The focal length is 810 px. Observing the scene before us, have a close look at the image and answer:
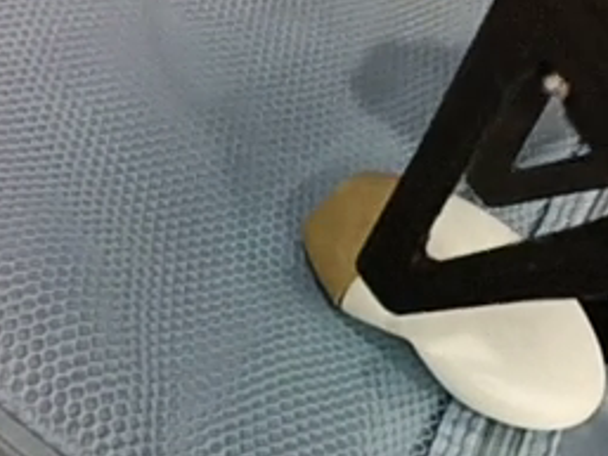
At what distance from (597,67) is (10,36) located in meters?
0.180

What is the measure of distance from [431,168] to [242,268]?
81 mm

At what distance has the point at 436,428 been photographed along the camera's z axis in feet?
0.677

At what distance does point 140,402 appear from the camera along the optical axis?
18.2 cm

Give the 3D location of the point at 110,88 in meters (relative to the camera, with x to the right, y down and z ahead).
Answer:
(-0.058, -0.042, 0.235)

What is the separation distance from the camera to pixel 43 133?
8.65 inches

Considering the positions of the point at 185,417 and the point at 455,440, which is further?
the point at 455,440

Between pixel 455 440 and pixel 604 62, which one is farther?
pixel 455 440

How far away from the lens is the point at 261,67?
25.8cm

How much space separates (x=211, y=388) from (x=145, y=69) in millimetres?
105

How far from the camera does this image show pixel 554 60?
0.414 feet

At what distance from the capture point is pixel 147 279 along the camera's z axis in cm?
20.4

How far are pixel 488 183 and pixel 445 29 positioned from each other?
3.00 inches

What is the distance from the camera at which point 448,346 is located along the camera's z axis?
0.672 ft

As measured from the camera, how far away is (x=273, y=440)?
7.35 inches

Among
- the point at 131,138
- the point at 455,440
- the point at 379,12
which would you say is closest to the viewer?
the point at 455,440

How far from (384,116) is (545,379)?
10.4 centimetres

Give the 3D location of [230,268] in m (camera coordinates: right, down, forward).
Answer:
(-0.020, 0.011, 0.216)

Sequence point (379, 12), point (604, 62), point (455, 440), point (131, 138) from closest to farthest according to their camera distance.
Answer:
point (604, 62), point (455, 440), point (131, 138), point (379, 12)

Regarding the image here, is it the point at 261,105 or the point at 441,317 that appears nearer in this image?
the point at 441,317

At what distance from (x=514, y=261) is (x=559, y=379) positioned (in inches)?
2.86

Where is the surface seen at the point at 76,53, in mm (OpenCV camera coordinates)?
(-70, -53, 238)

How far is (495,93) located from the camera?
0.136 m
